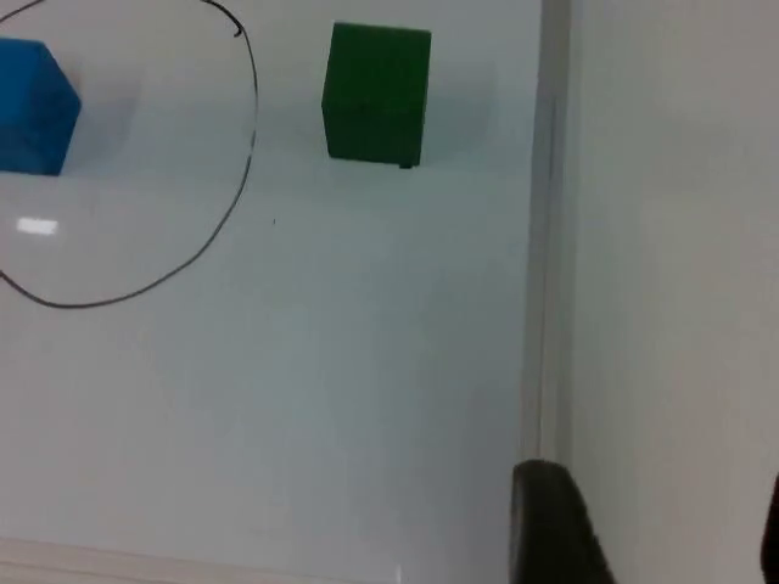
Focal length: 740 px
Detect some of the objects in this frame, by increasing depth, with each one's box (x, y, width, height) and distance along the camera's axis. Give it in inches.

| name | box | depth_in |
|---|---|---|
| green cube | [323, 23, 109, 145] | 14.2 |
| blue cube | [0, 38, 82, 137] | 14.8 |

